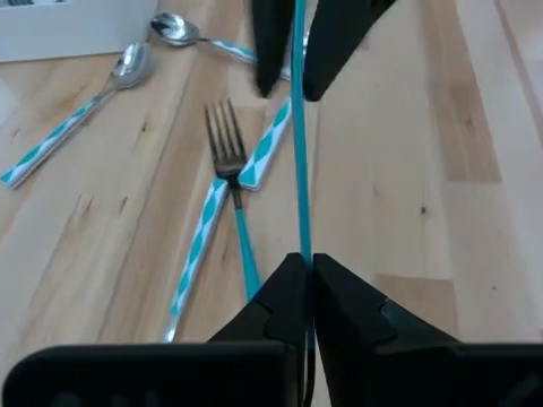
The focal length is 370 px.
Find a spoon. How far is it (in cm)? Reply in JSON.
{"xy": [134, 66], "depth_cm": 33.4}
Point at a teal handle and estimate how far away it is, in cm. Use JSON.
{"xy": [250, 271], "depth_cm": 22.9}
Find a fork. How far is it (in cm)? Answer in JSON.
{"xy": [224, 139], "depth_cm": 29.5}
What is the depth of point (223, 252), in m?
0.242
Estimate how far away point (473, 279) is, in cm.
21.9
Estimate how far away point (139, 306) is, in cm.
22.6
